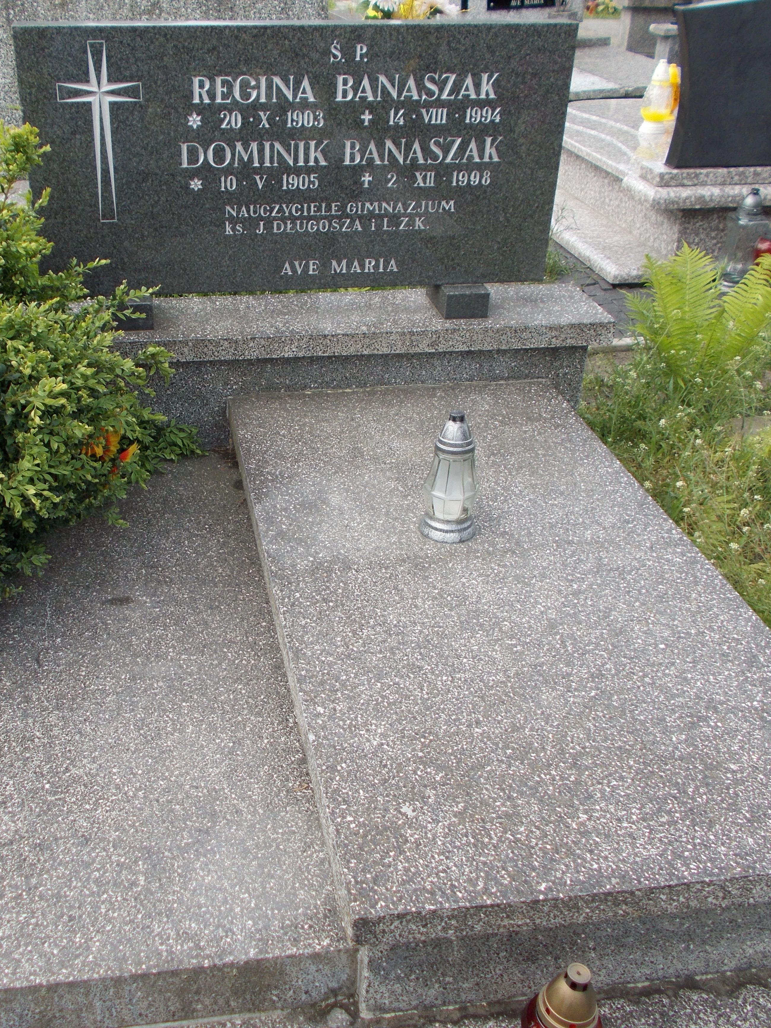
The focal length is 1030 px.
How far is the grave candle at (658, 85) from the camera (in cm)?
516.3
